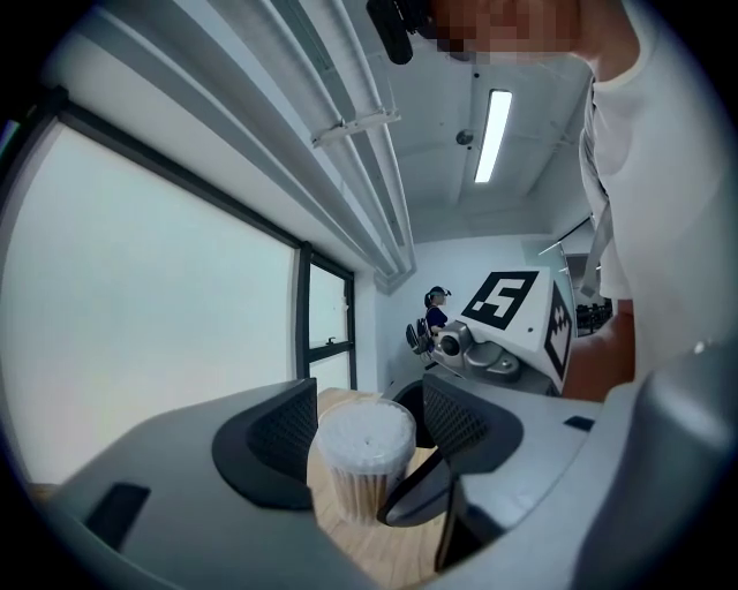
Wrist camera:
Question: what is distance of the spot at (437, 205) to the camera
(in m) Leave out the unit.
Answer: 3.04

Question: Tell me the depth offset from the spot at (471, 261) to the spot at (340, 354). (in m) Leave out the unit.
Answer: -0.83

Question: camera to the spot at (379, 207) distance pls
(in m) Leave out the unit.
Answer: 1.30

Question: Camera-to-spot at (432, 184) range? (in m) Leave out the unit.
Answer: 2.61

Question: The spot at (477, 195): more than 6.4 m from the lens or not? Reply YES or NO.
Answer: NO

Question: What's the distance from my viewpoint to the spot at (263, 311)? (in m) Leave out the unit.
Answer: 1.01

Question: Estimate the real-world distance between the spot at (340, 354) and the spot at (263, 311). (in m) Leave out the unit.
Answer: 1.05

